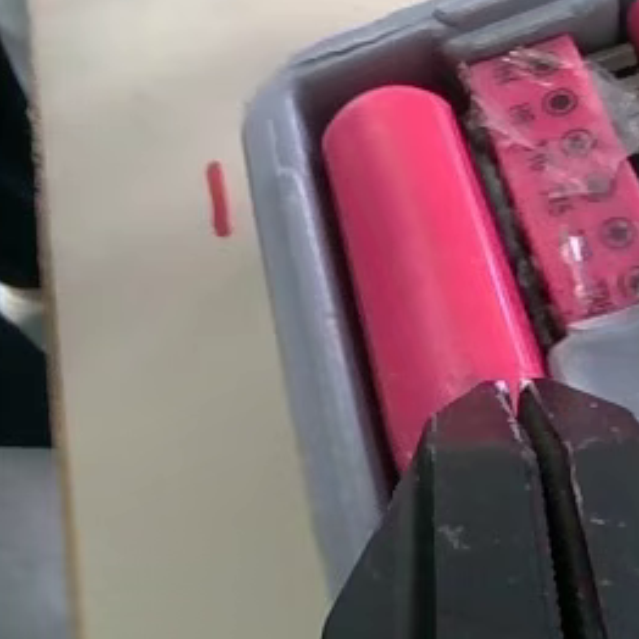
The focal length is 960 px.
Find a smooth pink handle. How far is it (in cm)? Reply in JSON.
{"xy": [428, 271], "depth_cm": 11.5}
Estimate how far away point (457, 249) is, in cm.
11.6
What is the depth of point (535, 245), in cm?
11.8
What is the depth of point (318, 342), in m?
0.118
